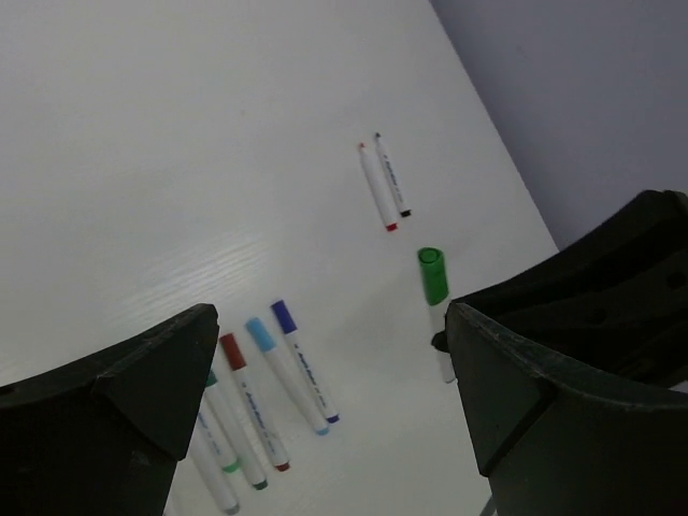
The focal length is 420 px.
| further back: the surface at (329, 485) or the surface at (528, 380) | The surface at (329, 485) |
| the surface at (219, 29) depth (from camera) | 42.9 centimetres |
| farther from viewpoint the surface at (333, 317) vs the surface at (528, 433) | The surface at (333, 317) |
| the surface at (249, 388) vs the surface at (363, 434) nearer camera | The surface at (249, 388) |
